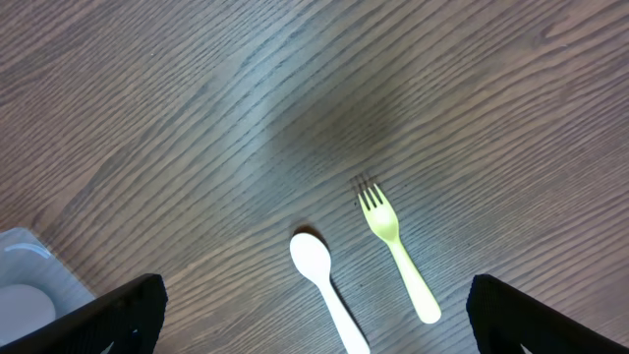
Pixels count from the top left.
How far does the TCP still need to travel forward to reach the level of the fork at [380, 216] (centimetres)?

around 16.9 cm

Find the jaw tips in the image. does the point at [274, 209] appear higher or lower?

higher

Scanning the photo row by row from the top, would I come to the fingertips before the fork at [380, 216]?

no

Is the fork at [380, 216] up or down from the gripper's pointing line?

down

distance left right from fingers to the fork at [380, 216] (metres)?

right 0.060 m

